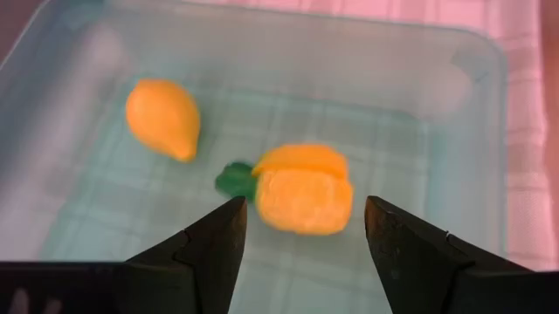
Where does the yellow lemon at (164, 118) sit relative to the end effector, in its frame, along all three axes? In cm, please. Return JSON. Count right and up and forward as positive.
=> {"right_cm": -8.0, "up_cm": 2.2, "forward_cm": 6.9}
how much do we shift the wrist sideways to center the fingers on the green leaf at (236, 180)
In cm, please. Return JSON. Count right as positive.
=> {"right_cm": -3.6}
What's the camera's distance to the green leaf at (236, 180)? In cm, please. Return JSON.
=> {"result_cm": 16.1}
